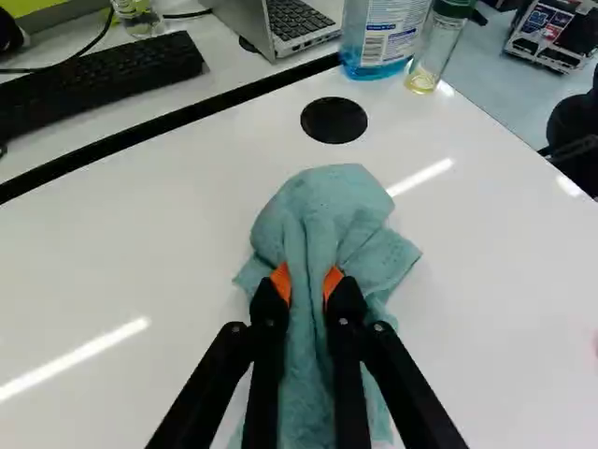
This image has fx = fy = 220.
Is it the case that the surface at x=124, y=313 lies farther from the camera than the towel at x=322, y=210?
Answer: yes
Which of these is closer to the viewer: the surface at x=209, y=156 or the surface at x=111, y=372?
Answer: the surface at x=111, y=372
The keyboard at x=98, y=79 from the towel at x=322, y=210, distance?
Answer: roughly 38.5 cm
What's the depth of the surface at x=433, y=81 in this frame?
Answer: roughly 31.1 cm
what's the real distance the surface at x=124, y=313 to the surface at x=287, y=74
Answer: roughly 37.4 cm
